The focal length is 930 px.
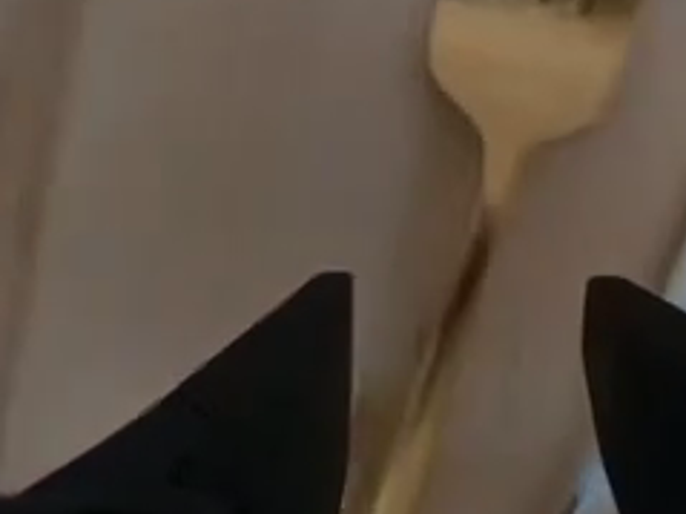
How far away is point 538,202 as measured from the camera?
130 mm

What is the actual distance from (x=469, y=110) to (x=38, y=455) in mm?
75

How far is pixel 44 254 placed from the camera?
0.125 m

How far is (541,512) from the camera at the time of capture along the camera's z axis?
0.142 metres

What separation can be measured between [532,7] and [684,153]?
3.1 cm

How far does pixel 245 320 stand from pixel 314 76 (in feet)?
0.114

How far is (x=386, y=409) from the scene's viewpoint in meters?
0.136

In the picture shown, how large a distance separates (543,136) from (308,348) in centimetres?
5.9

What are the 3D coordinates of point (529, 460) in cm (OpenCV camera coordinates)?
(2.8, 3.0, 14.0)

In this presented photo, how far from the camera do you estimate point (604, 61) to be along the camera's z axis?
12.5 cm

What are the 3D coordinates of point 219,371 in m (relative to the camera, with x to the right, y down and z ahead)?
(-0.010, 0.009, 0.079)

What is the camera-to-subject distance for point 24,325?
5.01 inches

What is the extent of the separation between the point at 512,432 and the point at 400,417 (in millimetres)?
17

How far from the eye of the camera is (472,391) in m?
0.136

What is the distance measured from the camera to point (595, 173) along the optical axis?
5.11 inches

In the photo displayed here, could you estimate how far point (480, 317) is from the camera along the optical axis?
0.438 feet

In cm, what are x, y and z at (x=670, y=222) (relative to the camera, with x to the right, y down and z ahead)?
(4.8, -0.5, 13.3)
